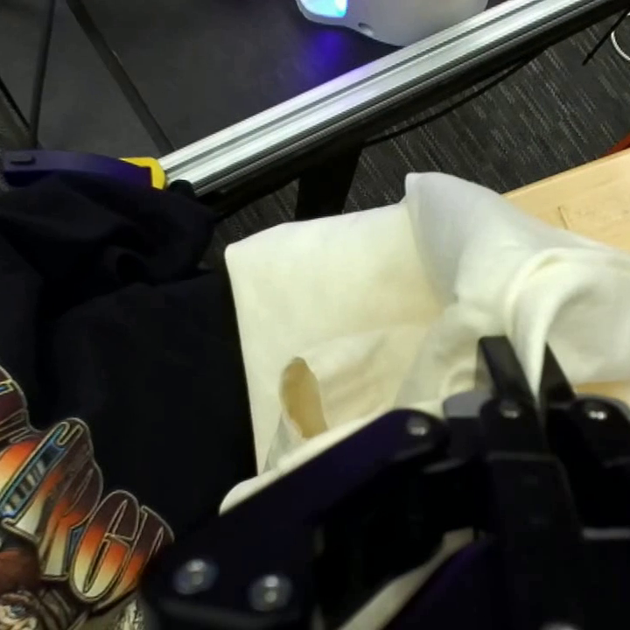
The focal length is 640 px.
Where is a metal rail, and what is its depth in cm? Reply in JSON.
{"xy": [367, 93], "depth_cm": 44.8}
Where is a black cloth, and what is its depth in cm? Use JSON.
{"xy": [165, 384], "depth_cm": 31.8}
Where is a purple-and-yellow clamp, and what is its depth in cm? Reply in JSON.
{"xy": [62, 165], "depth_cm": 35.3}
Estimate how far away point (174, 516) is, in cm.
30.5
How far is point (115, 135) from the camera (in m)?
0.433
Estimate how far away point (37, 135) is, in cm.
42.4
